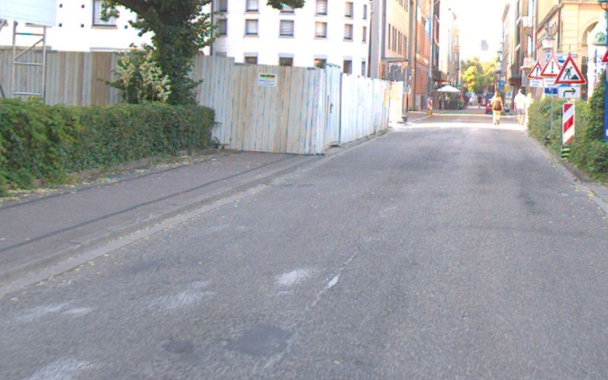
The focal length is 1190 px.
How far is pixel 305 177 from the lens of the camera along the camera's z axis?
2372cm

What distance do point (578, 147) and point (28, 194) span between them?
15.8 meters

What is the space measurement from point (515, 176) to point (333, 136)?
9314 millimetres

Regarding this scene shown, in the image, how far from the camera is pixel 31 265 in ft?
34.9

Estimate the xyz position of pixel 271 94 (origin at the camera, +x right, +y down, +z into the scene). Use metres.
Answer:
(-0.78, -2.20, 28.80)

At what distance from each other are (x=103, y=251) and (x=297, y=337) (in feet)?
15.5

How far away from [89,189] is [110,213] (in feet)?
9.62

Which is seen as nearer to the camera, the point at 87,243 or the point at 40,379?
the point at 40,379

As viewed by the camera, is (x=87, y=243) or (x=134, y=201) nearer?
(x=87, y=243)

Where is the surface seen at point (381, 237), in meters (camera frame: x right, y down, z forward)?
(0.86, 0.50, 13.21)

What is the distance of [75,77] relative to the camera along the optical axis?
2928 cm

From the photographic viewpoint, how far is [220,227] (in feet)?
48.1

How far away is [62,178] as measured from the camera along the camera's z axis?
18.2 meters

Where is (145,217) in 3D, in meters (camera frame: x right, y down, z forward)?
(-1.84, 0.30, 14.39)

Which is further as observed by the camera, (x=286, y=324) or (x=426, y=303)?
(x=426, y=303)

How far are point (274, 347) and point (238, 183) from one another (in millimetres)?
12266

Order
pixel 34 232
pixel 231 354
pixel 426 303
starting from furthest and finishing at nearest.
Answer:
pixel 34 232 > pixel 426 303 > pixel 231 354

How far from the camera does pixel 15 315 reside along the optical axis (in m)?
8.79

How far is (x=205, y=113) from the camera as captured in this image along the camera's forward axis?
89.1 feet

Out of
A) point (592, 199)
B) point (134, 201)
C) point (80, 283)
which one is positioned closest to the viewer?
point (80, 283)

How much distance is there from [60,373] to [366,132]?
34.2m

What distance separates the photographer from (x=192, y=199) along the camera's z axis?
16683 millimetres

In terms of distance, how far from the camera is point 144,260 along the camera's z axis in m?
11.9
